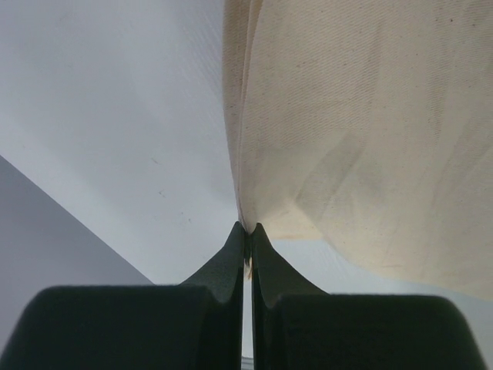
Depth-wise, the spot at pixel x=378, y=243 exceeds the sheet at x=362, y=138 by 4.9 cm.
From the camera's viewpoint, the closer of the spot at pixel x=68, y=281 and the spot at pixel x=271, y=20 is the spot at pixel x=271, y=20.
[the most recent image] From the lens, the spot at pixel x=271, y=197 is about 17.4 cm away.
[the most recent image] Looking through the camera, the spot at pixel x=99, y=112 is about 17.5 cm away.
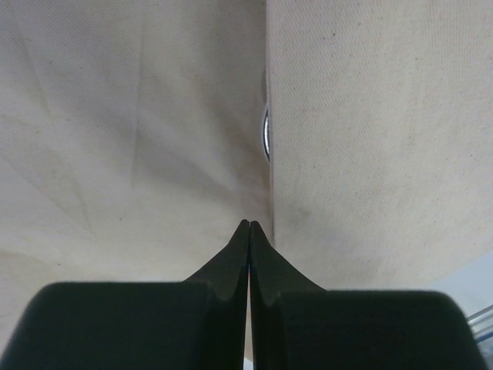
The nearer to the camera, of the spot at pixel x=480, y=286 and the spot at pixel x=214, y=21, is the spot at pixel x=214, y=21.
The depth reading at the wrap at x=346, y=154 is 14.3 cm.
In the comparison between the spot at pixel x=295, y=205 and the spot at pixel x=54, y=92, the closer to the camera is the spot at pixel x=54, y=92.
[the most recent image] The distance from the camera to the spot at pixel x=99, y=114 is 13.2 cm.
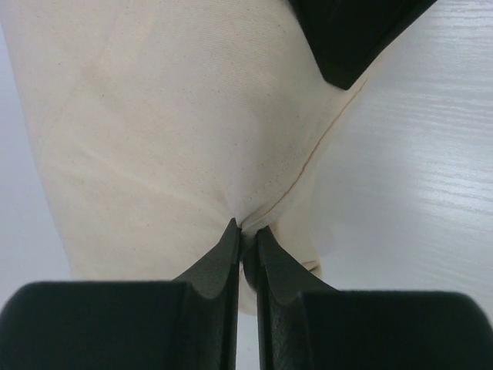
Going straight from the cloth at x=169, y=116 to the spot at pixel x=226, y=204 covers 7.0 cm.
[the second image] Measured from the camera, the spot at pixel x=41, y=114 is 12.9 cm away.
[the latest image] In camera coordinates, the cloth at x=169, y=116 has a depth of 20.1 cm.
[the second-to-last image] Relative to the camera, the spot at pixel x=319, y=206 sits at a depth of 15.9 cm.
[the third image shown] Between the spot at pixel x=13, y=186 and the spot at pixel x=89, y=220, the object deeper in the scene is the spot at pixel x=13, y=186.
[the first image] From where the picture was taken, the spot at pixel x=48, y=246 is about 29.6 cm away.
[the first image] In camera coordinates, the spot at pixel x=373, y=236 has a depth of 18.6 cm.
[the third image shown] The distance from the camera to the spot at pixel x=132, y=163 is 21.9 cm.
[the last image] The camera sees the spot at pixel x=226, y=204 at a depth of 20.0 cm.
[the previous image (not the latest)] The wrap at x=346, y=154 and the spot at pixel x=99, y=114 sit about 11.5 cm from each other.
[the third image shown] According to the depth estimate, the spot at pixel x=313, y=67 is 17.0 cm from the camera.
